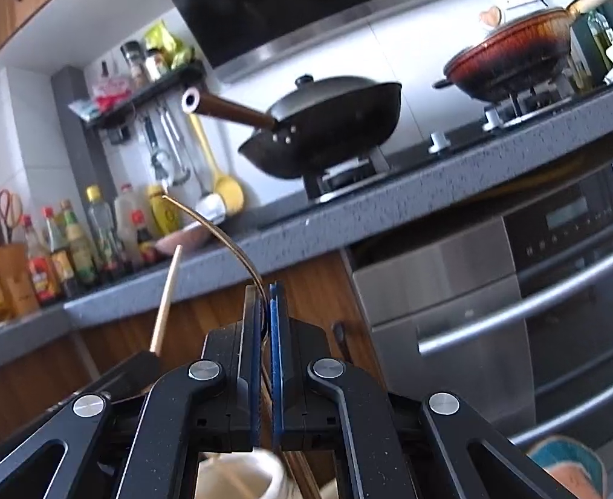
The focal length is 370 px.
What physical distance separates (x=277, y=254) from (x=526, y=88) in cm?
56.9

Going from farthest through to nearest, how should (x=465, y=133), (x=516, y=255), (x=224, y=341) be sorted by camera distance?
(x=465, y=133), (x=516, y=255), (x=224, y=341)

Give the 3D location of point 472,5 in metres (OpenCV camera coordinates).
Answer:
(0.498, -0.665, 0.817)

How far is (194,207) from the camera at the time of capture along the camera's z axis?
104.6cm

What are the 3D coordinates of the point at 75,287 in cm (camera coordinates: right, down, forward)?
(-55.5, 10.9, 77.7)

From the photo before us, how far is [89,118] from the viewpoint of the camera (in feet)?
3.02

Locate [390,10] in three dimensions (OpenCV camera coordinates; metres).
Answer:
(0.244, -0.628, 0.835)

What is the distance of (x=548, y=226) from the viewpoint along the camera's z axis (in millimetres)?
398

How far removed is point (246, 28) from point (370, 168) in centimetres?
51.5

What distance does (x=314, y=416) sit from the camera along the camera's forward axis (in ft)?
0.24

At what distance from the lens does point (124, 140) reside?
1048mm

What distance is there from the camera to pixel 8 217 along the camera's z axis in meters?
0.79

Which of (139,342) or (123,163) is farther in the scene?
(123,163)

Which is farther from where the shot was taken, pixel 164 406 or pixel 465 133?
pixel 465 133

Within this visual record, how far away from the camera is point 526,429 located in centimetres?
45.3

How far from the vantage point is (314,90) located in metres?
0.60

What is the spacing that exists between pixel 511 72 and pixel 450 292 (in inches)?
17.07

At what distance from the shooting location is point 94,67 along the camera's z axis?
1.02 m

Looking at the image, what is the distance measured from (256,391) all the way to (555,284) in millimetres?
432

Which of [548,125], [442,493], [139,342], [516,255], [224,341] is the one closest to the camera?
[442,493]

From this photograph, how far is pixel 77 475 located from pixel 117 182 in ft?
3.98

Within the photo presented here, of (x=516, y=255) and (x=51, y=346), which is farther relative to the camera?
(x=51, y=346)

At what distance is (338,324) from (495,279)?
20.4 cm
